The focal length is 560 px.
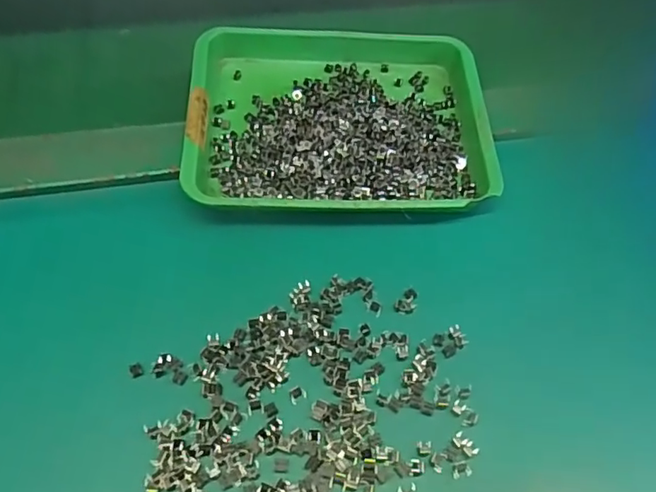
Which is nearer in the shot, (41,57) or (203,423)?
(203,423)

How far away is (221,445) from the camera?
0.284m

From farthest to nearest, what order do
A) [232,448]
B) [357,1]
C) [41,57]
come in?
1. [357,1]
2. [41,57]
3. [232,448]

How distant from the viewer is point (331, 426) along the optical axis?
11.55 inches

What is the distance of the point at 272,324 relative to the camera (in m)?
0.328

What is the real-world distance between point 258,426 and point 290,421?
0.017 metres

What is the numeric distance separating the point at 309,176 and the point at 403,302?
10.8 cm

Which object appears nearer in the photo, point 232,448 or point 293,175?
point 232,448

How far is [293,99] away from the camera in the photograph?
42.6 centimetres

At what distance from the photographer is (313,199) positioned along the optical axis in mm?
370

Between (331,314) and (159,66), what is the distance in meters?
0.306

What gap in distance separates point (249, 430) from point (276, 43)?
29.9 cm

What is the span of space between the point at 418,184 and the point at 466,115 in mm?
76

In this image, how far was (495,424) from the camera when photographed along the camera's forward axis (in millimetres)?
298

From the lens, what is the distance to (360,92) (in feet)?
1.425

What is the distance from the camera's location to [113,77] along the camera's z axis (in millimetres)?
493

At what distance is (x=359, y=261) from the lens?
0.360 meters

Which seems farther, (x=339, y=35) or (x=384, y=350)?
(x=339, y=35)

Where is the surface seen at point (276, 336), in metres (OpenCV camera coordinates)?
(-0.030, 0.052, 0.324)

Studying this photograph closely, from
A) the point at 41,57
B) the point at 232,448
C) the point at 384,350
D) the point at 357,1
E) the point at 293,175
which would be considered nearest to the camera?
the point at 232,448

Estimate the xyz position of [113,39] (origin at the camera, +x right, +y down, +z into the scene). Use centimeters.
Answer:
(-19.3, -18.6, 51.1)

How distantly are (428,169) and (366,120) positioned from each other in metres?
0.058

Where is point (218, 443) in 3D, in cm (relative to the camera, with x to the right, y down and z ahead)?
(-5.5, 10.0, 28.5)
